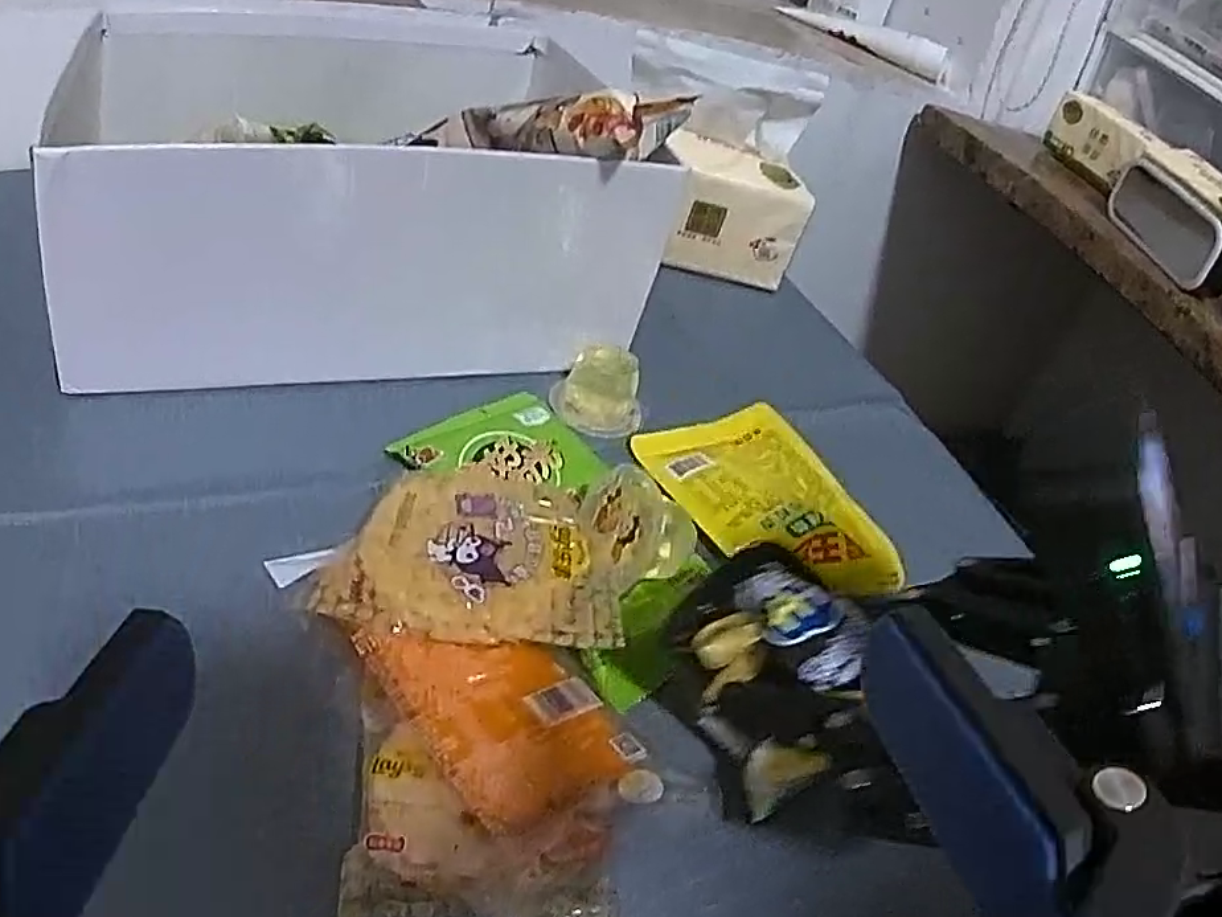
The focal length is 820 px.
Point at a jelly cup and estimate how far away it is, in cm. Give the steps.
Location: (601, 381)
Opposite edges: (548, 391), (638, 391)
Size in pixels = 638 - 548 = 90 px
Actual size: about 4.4 cm
Distance = focal length * actual size / size in pixels = 820 * 4.4 / 90 = 40.1 cm
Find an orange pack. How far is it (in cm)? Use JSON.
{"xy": [511, 720], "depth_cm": 22.1}
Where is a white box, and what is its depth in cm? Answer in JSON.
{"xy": [352, 257], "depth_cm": 32.4}
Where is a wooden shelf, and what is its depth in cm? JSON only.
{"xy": [1209, 336], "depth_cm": 46.1}
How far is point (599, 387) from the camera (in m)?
0.380
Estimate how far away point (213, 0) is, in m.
0.441
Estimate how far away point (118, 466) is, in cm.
29.5
